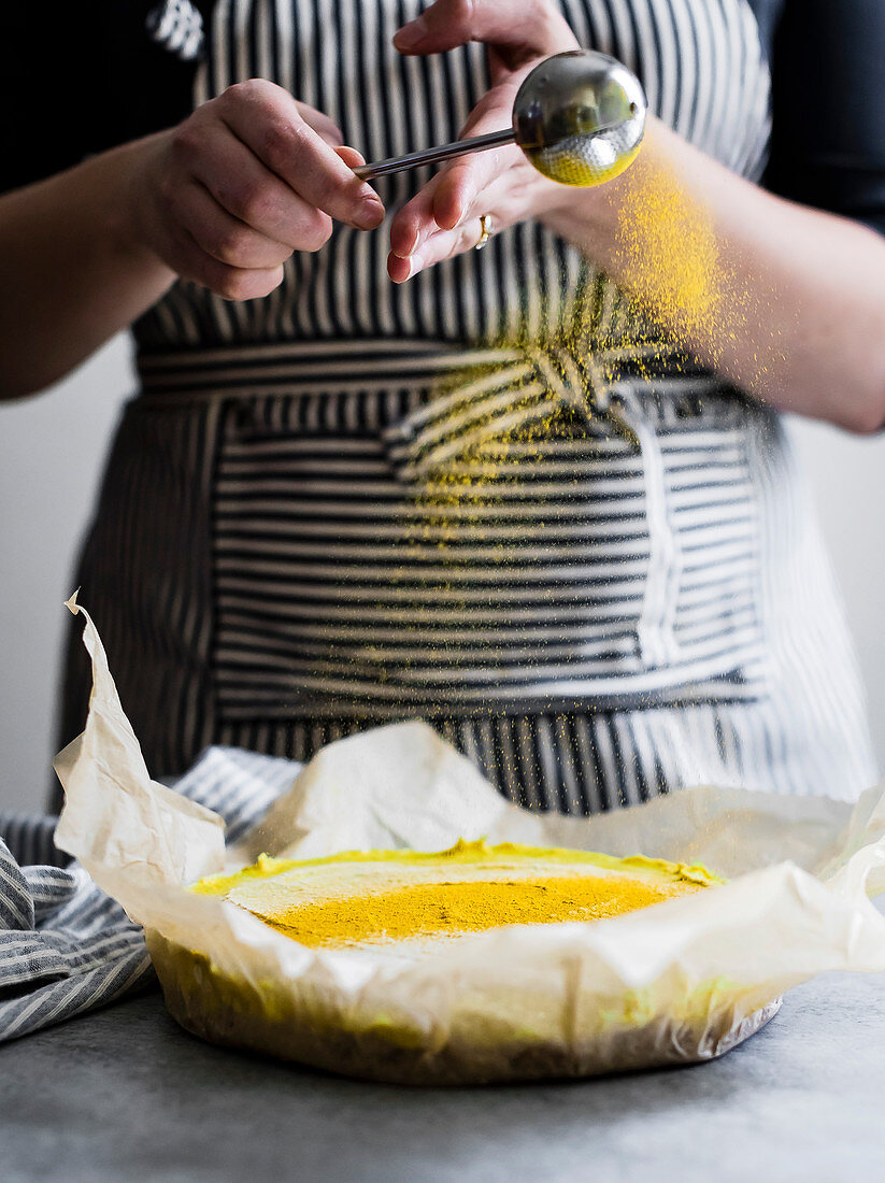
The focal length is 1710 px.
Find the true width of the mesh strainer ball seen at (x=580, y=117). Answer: Close to 5.1 centimeters.
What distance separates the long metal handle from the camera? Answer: Its depth is about 65.2 centimeters.
